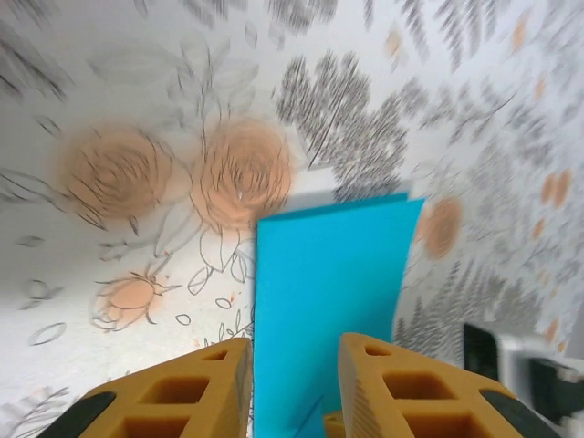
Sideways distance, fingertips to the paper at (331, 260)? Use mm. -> Right 17 mm.
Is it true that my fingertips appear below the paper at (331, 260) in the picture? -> Yes.
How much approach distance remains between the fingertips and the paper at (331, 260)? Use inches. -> 2.7 in.
